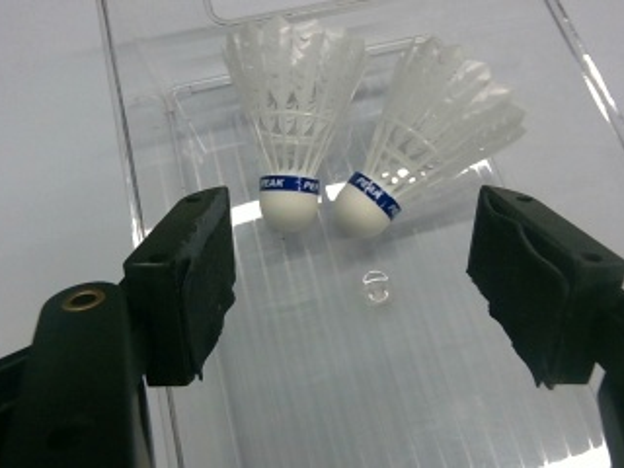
Operator: Kindly provide the distance between the surface at column 275, row 287 and the surface at column 184, row 108. No need to be exact. Write numbers in words.
Robot: eleven centimetres
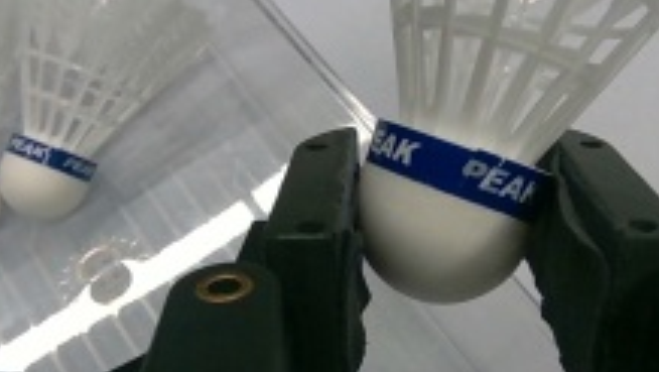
Operator: Kindly provide the distance between the surface at column 122, row 161 and the surface at column 164, row 340. No need to be exact. Write numbers in words.
Robot: eighteen centimetres
